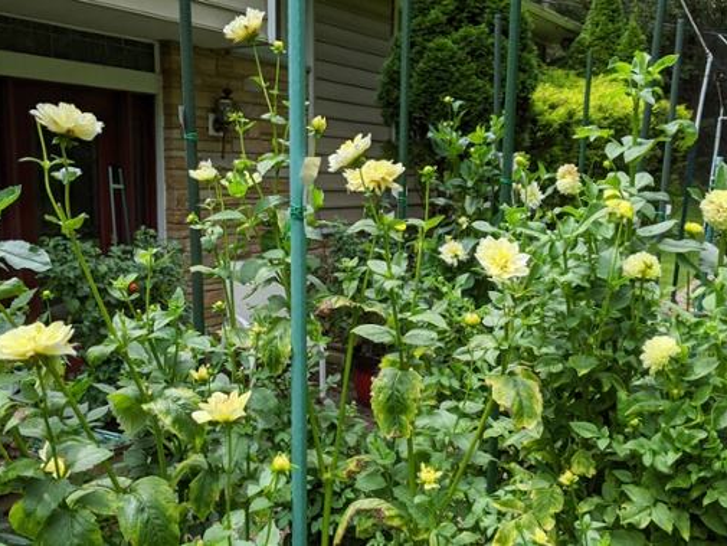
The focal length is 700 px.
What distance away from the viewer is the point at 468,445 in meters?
1.35

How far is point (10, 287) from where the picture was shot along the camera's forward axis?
107 cm

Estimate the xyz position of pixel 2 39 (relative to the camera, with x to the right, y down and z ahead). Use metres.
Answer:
(-1.85, -1.20, 3.52)

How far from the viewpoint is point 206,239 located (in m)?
1.47

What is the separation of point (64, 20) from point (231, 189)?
302cm

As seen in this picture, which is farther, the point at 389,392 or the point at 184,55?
the point at 184,55

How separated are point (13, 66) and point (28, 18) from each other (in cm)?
27

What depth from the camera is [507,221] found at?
5.01 ft

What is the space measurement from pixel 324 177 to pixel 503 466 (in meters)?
4.37

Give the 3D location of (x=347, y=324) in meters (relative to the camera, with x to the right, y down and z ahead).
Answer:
(-0.08, 0.27, 3.65)

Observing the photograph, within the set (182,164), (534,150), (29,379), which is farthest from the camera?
(534,150)

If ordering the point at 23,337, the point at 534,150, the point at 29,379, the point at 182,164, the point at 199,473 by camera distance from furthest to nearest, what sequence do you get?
the point at 534,150 → the point at 182,164 → the point at 199,473 → the point at 29,379 → the point at 23,337

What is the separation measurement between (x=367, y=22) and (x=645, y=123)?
15.7 ft

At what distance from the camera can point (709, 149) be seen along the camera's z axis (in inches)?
445

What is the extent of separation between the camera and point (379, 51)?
628 centimetres

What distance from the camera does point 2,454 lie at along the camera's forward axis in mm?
1018

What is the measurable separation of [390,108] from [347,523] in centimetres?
445

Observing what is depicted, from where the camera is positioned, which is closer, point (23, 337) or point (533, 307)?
point (23, 337)

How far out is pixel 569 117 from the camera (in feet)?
22.9

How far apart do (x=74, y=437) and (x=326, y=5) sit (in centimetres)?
501

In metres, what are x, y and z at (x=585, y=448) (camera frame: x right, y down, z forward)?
(0.43, 0.34, 1.37)

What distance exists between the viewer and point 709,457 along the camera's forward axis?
1226 mm

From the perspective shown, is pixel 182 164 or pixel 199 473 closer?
pixel 199 473
